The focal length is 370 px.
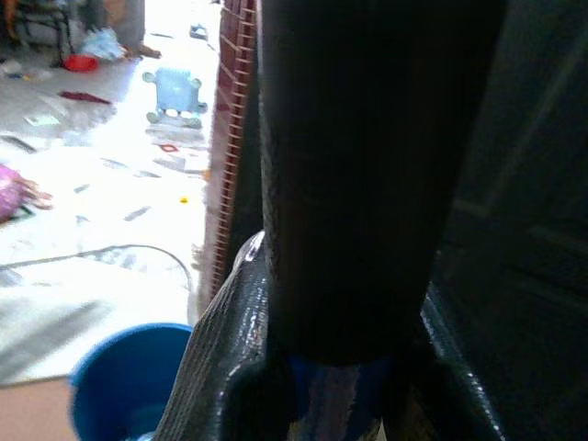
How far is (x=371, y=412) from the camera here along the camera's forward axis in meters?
0.067

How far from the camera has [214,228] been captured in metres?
0.816

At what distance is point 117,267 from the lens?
44.95 inches

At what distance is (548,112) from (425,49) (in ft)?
1.987

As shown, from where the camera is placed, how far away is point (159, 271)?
1.161m

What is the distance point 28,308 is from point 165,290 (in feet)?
1.107

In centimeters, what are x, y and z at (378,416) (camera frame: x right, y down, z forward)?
(1.5, 3.7, 6.9)

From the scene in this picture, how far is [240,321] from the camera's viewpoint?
0.199 ft

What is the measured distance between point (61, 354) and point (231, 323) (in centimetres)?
103.9

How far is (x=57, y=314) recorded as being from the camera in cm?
96.7

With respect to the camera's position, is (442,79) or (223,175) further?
(223,175)

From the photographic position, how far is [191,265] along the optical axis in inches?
47.65

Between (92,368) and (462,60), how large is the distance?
0.750 m

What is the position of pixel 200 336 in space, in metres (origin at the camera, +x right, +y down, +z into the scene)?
(-0.016, 0.020, 0.062)

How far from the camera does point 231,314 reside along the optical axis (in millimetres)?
62

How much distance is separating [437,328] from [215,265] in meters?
0.808

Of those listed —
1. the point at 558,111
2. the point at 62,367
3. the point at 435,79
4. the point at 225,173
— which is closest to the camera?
the point at 435,79

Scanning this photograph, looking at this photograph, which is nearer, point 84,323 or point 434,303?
point 434,303

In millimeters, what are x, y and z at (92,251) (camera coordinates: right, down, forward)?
(-642, 110, 1179)

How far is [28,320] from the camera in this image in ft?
3.084

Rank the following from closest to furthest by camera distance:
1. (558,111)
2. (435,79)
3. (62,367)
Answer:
(435,79) → (558,111) → (62,367)

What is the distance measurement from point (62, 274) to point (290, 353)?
1.231 metres

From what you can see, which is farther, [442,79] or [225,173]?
[225,173]
